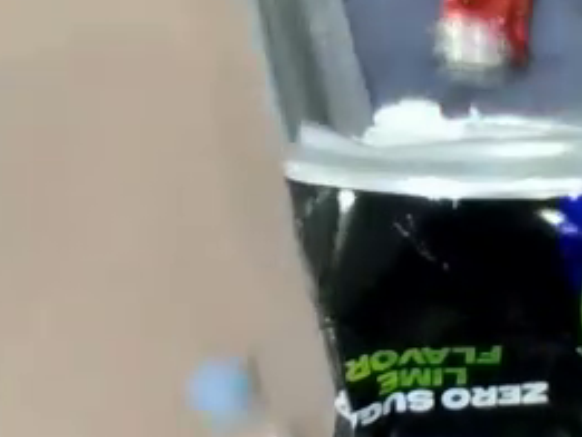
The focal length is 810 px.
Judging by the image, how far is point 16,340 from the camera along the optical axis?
555mm

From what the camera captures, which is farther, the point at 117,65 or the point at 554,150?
the point at 117,65

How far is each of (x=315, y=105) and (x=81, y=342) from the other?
0.231m

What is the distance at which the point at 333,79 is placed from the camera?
45.8 cm

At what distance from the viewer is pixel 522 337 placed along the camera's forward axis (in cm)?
9.7

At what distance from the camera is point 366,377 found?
104 millimetres

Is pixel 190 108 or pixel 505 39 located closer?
pixel 505 39

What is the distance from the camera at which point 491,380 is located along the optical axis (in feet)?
0.325

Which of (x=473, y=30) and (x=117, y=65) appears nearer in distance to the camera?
(x=473, y=30)

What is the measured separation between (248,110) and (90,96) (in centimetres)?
13.1

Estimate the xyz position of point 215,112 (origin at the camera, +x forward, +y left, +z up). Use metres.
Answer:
(0.511, 0.049, 0.067)

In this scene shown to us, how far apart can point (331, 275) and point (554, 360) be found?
0.030 m

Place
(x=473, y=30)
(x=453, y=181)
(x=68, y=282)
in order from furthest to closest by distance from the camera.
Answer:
(x=68, y=282) > (x=473, y=30) > (x=453, y=181)

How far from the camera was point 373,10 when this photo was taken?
0.461 m

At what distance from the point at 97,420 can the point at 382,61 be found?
29.2 centimetres

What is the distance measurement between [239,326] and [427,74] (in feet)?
0.600

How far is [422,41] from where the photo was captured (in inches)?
17.51

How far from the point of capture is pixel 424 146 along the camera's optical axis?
0.336 feet

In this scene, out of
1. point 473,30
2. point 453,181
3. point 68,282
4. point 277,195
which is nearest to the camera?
point 453,181

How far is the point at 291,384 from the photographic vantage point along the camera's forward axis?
460 millimetres

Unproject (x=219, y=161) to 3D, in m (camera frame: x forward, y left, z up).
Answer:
(0.503, 0.045, 0.036)

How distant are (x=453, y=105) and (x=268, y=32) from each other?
0.355 feet

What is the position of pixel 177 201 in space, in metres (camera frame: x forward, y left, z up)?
(0.513, 0.073, 0.011)
